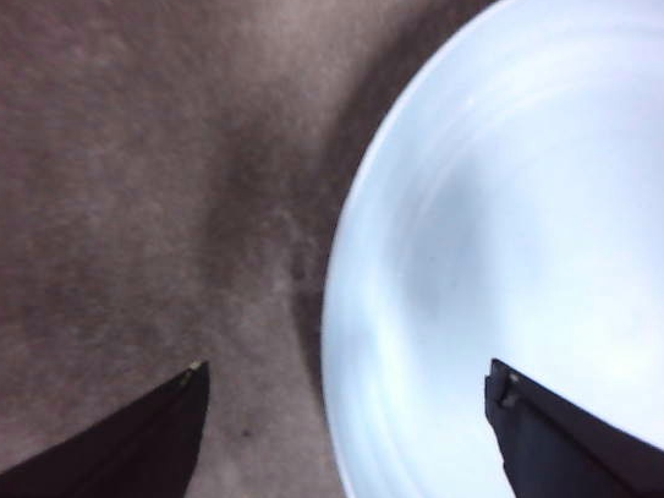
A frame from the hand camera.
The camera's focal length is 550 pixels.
Can you tell how far point 550,476 is from the camera?
Options: 8.0 inches | 3.9 inches
=> 3.9 inches
Can you tell how far point 506,481 is from the camera?
Options: 6.6 inches | 11.8 inches
=> 6.6 inches
I want to know how far point 466,364 is from point 609,63.
Options: 4.1 inches | 12.5 inches | 7.2 inches
=> 4.1 inches
